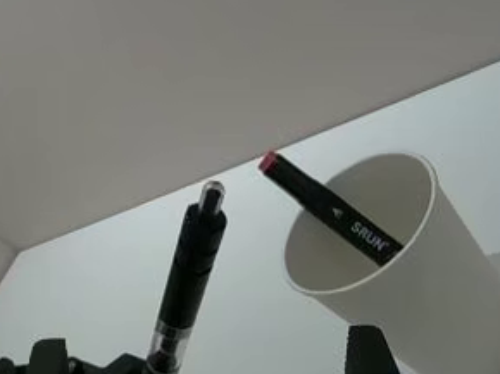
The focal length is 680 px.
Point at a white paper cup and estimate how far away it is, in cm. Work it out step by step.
Pixel: (445, 312)
Endpoints: (347, 320), (475, 241)
Span in pixels = √((475 − 347)² + (320 − 241)²) = 150 px
Physical span ≈ 7.2 cm
Depth = focal length × physical span ÷ span in pixels = 680 × 7.2 ÷ 150 = 32.6 cm
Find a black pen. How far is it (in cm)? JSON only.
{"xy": [311, 195], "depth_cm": 35.8}
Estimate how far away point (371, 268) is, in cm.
37.4
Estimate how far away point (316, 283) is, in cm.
35.2
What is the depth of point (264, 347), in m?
0.510
